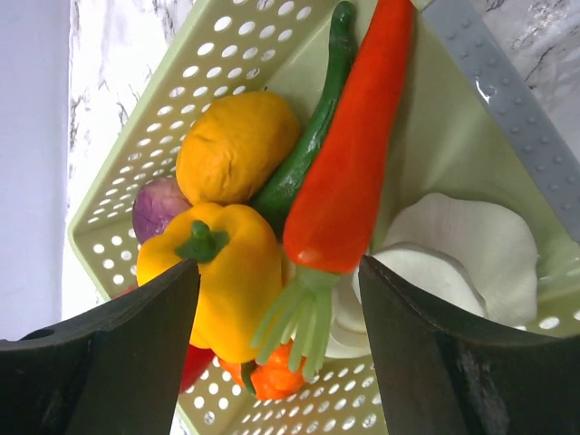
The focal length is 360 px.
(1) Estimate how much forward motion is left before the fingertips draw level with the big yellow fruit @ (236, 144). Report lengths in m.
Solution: 0.068 m
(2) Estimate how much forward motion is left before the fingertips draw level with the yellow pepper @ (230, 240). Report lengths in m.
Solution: 0.027 m
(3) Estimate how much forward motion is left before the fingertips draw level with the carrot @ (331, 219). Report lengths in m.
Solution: 0.022 m
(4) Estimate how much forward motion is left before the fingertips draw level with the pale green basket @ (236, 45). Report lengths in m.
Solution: 0.095 m
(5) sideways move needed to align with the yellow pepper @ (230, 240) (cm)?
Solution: 2.5 cm left
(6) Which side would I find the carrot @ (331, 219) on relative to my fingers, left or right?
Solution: Right
